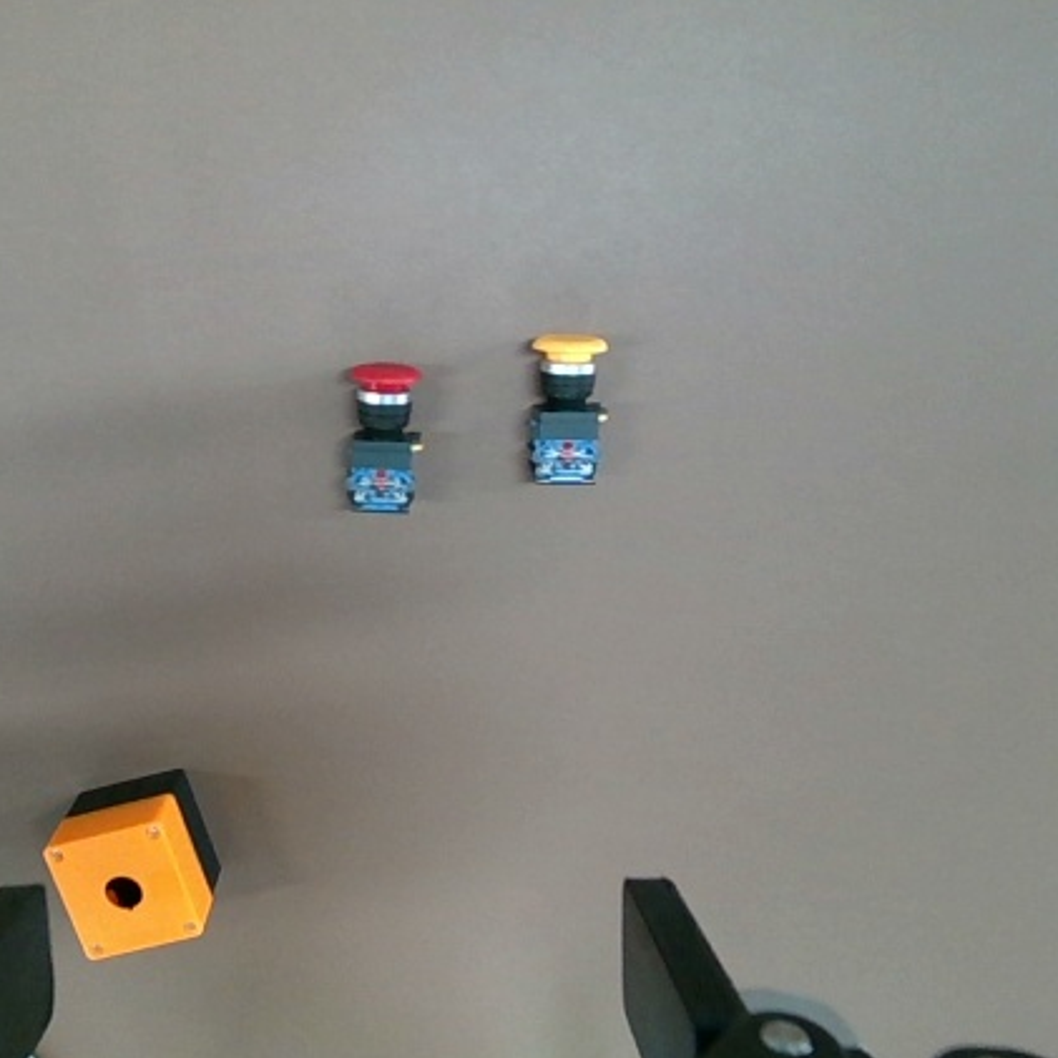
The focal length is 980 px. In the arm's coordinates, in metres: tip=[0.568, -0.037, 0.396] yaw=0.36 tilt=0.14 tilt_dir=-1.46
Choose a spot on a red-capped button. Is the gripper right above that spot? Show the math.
Red-capped button: at (380, 378)
Going straight down, the gripper lands at: (396, 483)
Error right in the image ~ -0.008 m
Error up in the image ~ 0.056 m
Image right, in the arm's axes = (cos(yaw), sin(yaw)) = (cos(0.36), sin(0.36)) = (0.936, 0.352)
Image up, in the arm's axes = (-sin(yaw), cos(yaw)) = (-0.352, 0.936)
Move = error right * image right + error up * image up = -0.008 * (0.936, 0.352) + 0.056 * (-0.352, 0.936) = (-0.027, 0.050) m
Goal = tip + move = (0.568, -0.037) + (-0.027, 0.050) = (0.541, 0.013) m
Length of the move = sqrt((-0.027)**2 + 0.050**2) = 0.057 m
Lined up (within 0.02 m)? 0.057 >= 0.02, so no
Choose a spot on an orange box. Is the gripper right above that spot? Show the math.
Orange box: at (134, 865)
Going straight down, the gripper lands at: (396, 483)
Error right in the image ~ -0.150 m
Error up in the image ~ -0.214 m
Image right, in the arm's axes = (cos(yaw), sin(yaw)) = (cos(0.36), sin(0.36)) = (0.936, 0.352)
Image up, in the arm's axes = (-sin(yaw), cos(yaw)) = (-0.352, 0.936)
Move = error right * image right + error up * image up = -0.150 * (0.936, 0.352) + (-0.214) * (-0.352, 0.936) = (-0.065, -0.253) m
Goal = tip + move = (0.568, -0.037) + (-0.065, -0.253) = (0.503, -0.290) m
Length of the move = sqrt((-0.065)**2 + (-0.253)**2) = 0.261 m
Lined up (within 0.02 m)? 0.261 >= 0.02, so no
